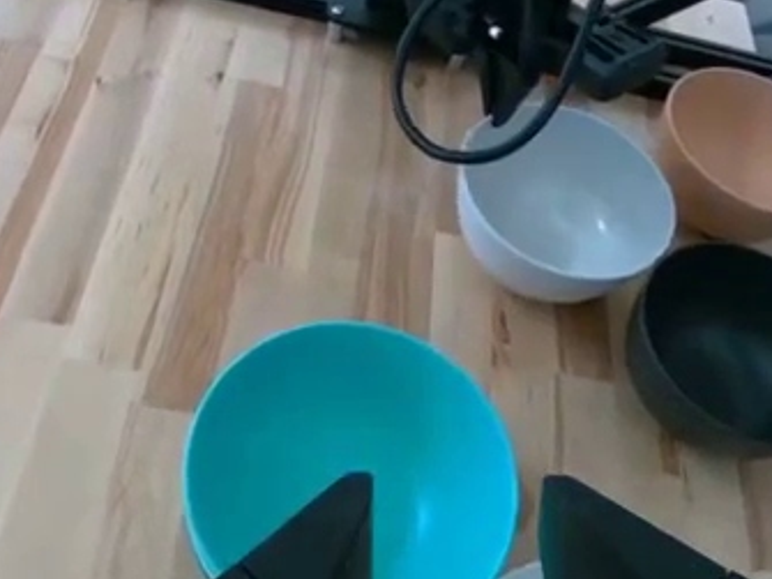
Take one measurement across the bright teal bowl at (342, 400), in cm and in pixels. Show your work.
True size ≈ 15.2 cm
Edges: (201, 402), (505, 552)
Apparent size = sqrt((505 - 201)^2 + (552 - 402)^2) = 339 px
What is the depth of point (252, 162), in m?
0.55
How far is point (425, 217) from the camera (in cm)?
55.6
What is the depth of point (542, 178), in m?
0.55
